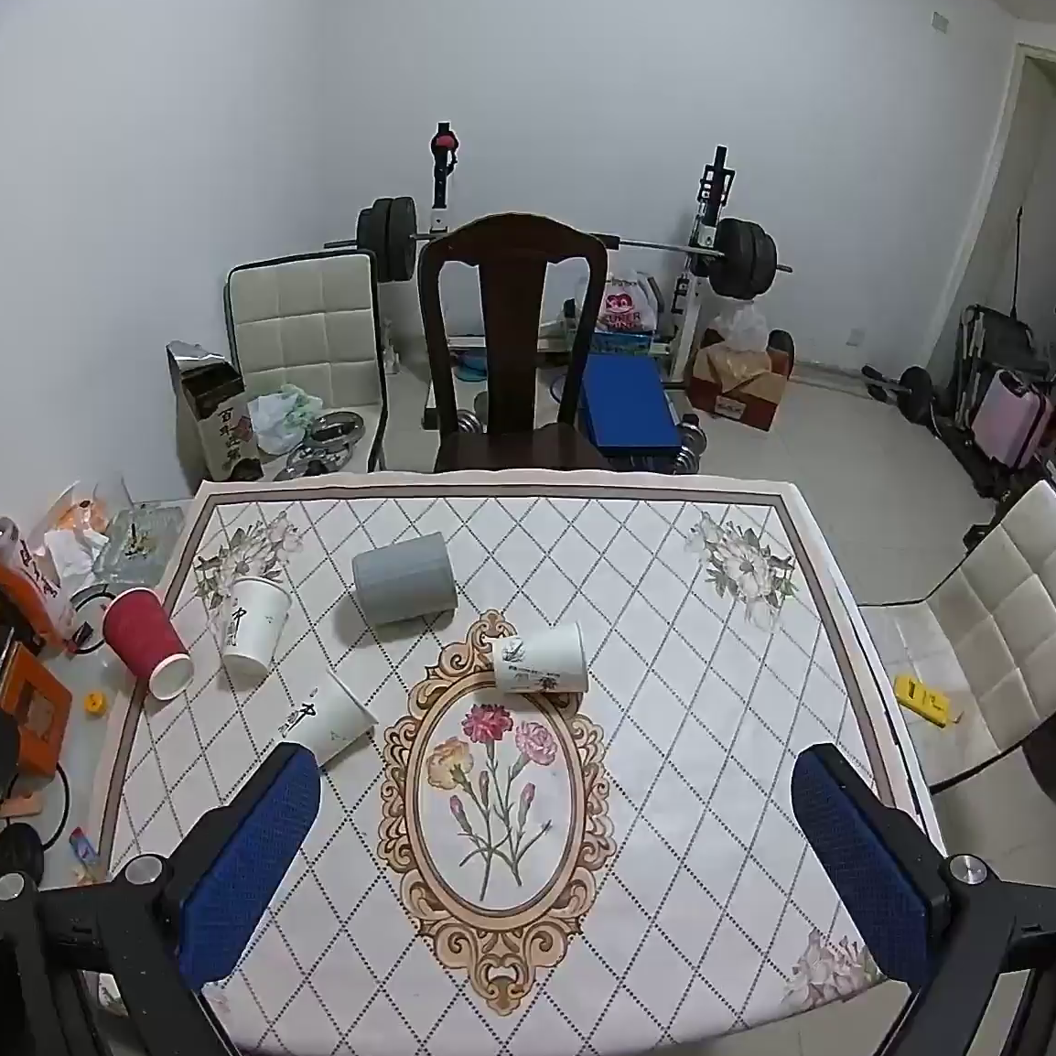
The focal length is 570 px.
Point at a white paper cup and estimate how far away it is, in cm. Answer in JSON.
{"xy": [547, 660], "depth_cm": 51.3}
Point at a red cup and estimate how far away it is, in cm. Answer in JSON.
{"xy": [140, 630], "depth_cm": 47.3}
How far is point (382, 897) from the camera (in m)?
0.413
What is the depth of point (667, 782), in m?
0.501
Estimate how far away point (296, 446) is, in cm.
119.7
